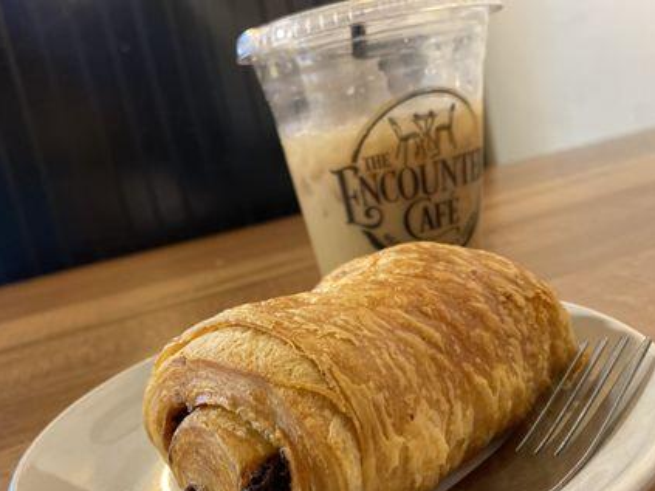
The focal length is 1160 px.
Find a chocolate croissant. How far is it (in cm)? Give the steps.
Location: (352, 389)
Opposite edges: (169, 463), (559, 305)
Apparent span = sqrt((559 - 169)**2 + (463 - 305)**2) = 421 px
True span ~ 10.5 cm
Depth = focal length * true span / apparent span = 1160 * 10.5 / 421 = 28.9 cm
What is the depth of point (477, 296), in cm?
32.4
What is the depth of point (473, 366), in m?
0.307
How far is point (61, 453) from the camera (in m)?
0.335
